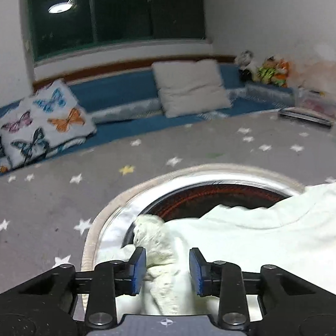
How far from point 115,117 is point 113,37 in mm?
1222

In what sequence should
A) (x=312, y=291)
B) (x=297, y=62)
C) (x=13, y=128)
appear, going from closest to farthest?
(x=312, y=291) < (x=13, y=128) < (x=297, y=62)

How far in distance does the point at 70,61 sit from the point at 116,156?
2.142 m

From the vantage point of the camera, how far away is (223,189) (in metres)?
0.295

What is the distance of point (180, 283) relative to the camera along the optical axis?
145 mm

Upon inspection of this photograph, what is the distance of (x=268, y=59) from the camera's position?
1.871 m

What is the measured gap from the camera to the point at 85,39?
2101 mm

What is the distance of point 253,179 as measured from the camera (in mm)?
305

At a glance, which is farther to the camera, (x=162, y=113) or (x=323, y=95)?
(x=162, y=113)

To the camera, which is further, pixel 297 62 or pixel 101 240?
pixel 297 62

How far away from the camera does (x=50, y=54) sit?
2.006 m

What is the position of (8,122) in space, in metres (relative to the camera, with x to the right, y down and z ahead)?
(-1.041, -0.335, 1.210)

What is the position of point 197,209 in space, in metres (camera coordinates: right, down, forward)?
(0.034, 0.049, 0.263)

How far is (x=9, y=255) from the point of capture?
0.667 feet

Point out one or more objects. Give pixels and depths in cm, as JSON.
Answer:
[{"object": "bunched ruffle", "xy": [156, 258], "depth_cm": 16.0}]

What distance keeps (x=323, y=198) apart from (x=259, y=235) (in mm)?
127

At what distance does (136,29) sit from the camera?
7.449 ft

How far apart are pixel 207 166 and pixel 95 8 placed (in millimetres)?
2566
